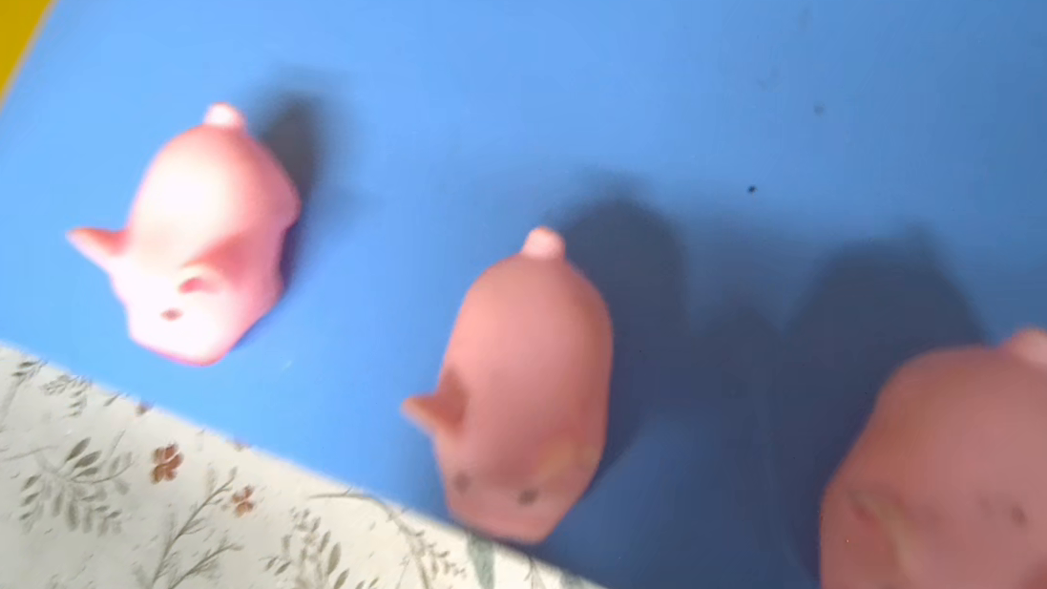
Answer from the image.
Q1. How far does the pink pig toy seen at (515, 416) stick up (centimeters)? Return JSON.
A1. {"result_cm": 2.4}

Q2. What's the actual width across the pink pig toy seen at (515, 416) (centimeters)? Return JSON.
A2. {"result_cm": 3.1}

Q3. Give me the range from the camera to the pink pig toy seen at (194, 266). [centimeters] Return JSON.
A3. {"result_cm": 12.3}

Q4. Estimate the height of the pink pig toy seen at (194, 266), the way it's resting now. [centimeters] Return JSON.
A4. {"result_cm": 2.6}

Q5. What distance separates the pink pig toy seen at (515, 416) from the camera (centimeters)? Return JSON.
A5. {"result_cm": 10.7}

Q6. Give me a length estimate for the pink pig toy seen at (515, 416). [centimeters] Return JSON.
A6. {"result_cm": 4.5}

